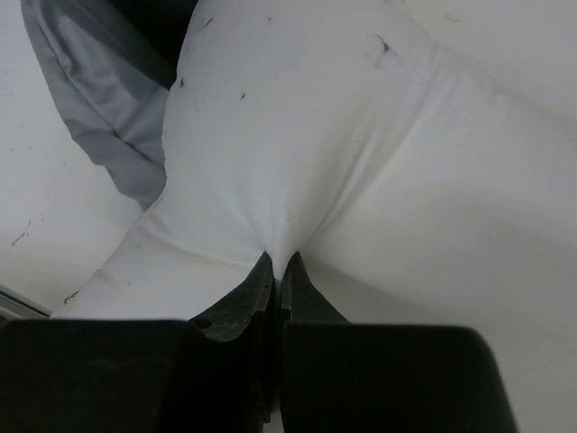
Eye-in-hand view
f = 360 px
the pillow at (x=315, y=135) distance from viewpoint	144 mm
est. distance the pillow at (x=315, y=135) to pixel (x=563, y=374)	263 mm
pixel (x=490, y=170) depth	237 mm
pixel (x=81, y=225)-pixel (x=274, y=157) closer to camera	pixel (x=274, y=157)
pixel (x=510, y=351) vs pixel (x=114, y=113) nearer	pixel (x=510, y=351)
